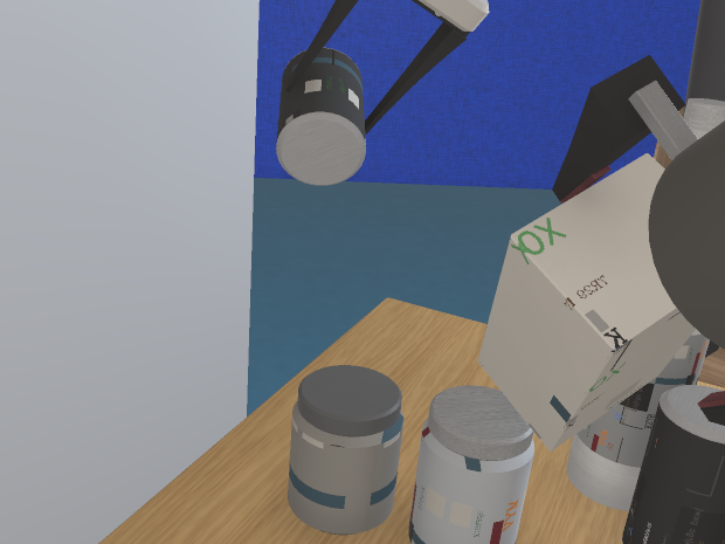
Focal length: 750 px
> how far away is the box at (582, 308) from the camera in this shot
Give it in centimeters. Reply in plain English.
Around 27.9 centimeters.
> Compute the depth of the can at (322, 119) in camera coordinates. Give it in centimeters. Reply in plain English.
The depth is 59.8 centimeters.
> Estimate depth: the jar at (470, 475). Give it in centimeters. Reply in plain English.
Estimated at 45.8 centimeters.
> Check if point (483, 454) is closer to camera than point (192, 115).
Yep.
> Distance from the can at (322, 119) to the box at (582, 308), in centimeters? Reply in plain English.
Best guess: 36.4 centimeters.
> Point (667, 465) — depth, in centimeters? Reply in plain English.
Depth: 48.0 centimeters.
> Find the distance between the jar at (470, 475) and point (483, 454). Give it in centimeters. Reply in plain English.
The distance is about 1.6 centimeters.
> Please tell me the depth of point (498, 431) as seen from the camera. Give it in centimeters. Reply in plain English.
Approximately 46.3 centimeters.
